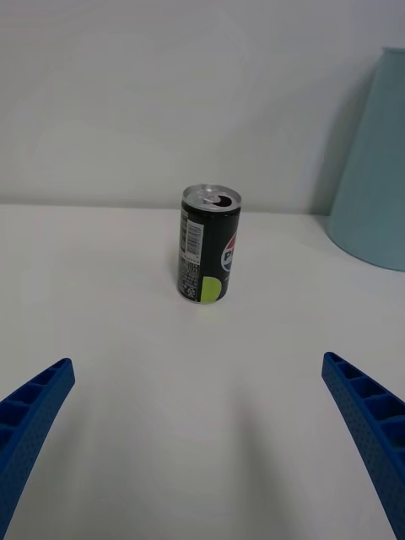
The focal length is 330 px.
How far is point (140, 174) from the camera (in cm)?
47.2
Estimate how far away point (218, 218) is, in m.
0.272
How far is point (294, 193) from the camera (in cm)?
50.3
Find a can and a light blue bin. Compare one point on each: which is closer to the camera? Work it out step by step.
Can: at (208, 224), depth ≈ 27.4 cm
Light blue bin: at (369, 208), depth ≈ 39.9 cm
Compare the depths: 27.4 < 39.9
Answer: can
